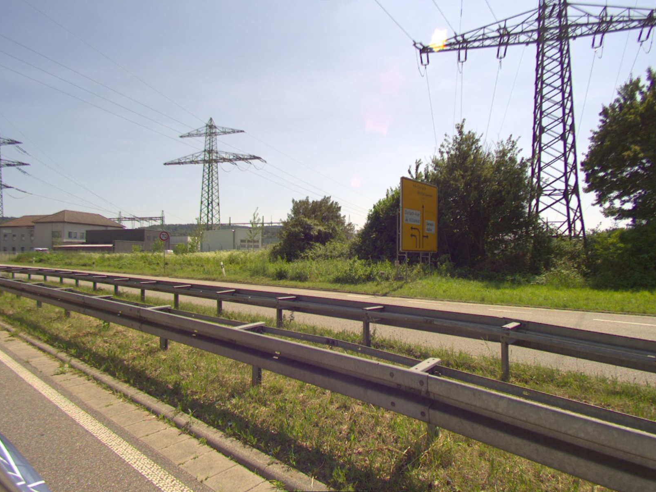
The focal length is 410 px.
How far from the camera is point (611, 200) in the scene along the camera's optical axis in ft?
87.1

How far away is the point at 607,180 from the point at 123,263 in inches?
1607

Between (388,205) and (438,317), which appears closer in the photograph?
(438,317)

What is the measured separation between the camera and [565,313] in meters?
12.8

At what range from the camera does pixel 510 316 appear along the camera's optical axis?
11.3 meters

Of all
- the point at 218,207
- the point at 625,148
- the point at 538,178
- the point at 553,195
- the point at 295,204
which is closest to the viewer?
the point at 625,148

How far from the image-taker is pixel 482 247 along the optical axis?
26.2 metres

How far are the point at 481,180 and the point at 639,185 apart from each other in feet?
26.9

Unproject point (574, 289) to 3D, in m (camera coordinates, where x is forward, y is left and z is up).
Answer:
(18.45, -11.08, -1.89)

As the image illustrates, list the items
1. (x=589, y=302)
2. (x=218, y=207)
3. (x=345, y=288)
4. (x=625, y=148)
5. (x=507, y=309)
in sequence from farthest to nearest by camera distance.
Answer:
(x=218, y=207) → (x=625, y=148) → (x=345, y=288) → (x=589, y=302) → (x=507, y=309)

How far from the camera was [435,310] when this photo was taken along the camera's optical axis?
1243cm

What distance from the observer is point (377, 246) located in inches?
1136

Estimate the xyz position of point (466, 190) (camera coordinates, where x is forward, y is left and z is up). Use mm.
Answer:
(24150, -8196, 3200)

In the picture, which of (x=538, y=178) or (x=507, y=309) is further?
(x=538, y=178)

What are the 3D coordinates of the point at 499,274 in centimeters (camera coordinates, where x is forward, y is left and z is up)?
(2169, -910, -144)

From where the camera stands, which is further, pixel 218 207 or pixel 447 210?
pixel 218 207

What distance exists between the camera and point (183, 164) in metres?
70.4

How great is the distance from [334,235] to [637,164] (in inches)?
839

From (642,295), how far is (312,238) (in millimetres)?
23402

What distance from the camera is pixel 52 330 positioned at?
7.14 metres

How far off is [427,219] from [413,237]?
1660 mm

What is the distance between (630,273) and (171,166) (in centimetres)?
6904

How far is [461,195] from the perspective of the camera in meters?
23.8
